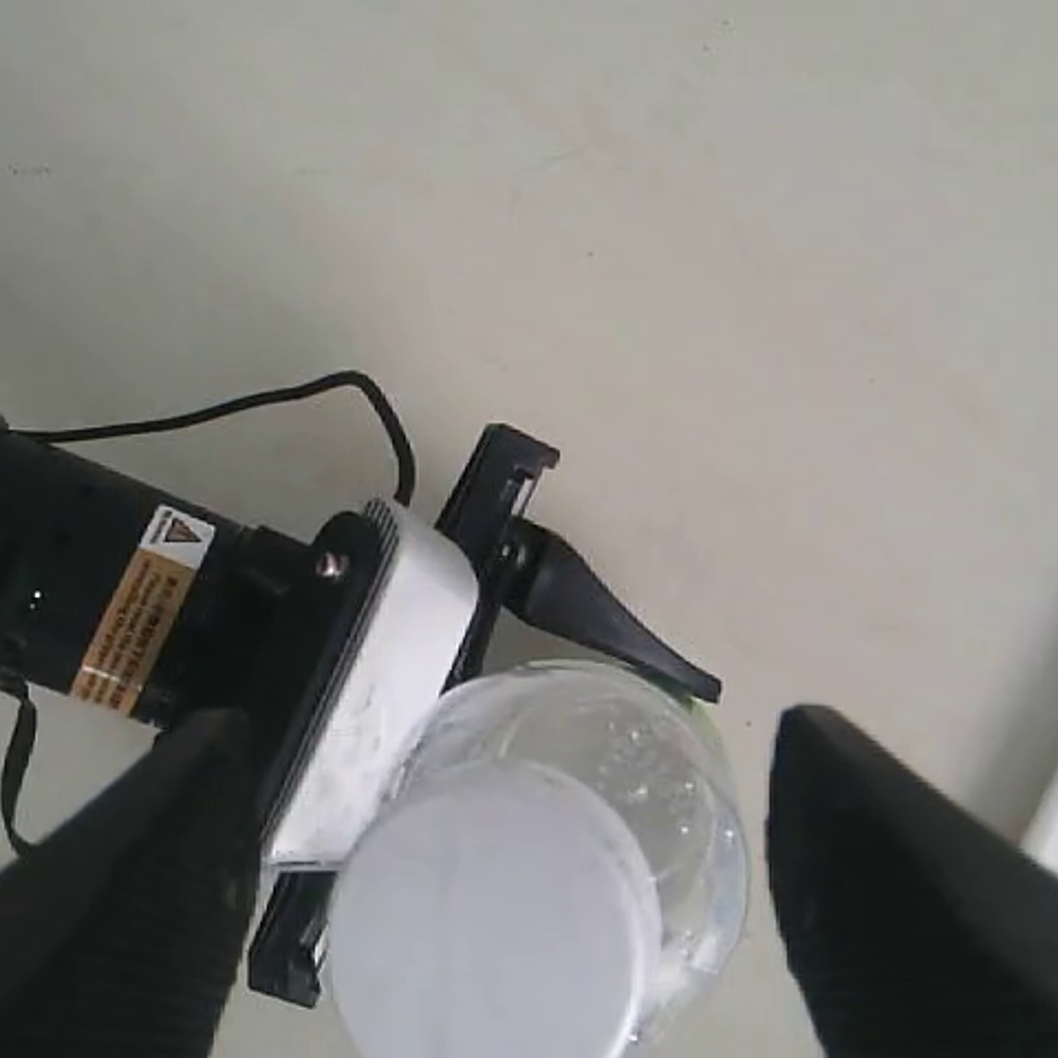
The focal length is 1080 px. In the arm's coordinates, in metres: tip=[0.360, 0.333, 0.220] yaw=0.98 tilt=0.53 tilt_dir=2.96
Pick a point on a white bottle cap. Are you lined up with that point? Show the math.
White bottle cap: pixel (494, 913)
Spot straight below the gripper: (541, 773)
Offset right in the image ≈ -0.004 m
Offset up in the image ≈ -0.015 m
Image right, in the arm's axes = (cos(yaw), sin(yaw)) = (cos(0.98), sin(0.98)) = (0.557, 0.830)
Image up, in the arm's axes = (-sin(yaw), cos(yaw)) = (-0.830, 0.557)
Move = offset right × image right + offset up × image up = -0.004 × (0.557, 0.830) + (-0.015) × (-0.830, 0.557) = (0.010, -0.012) m
Target = tip + move = (0.360, 0.333) + (0.010, -0.012) = (0.370, 0.321) m
Distance to move = √(0.010² + (-0.012)²) = 0.016 m
Lined up (within 0.02 m)? 0.016 < 0.02, so yes
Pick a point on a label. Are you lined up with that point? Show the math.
Label: pixel (142, 611)
Spot straight below the gripper: (541, 773)
Offset right in the image ≈ -0.117 m
Offset up in the image ≈ 0.020 m
Image right, in the arm's axes = (cos(yaw), sin(yaw)) = (cos(0.98), sin(0.98)) = (0.557, 0.830)
Image up, in the arm's axes = (-sin(yaw), cos(yaw)) = (-0.830, 0.557)
Move = offset right × image right + offset up × image up = -0.117 × (0.557, 0.830) + 0.020 × (-0.830, 0.557) = (-0.082, -0.086) m
Target = tip + move = (0.360, 0.333) + (-0.082, -0.086) = (0.278, 0.247) m
Distance to move = √((-0.082)² + (-0.086)²) = 0.119 m
Lined up (within 0.02 m)? 0.119 ≥ 0.02, so no
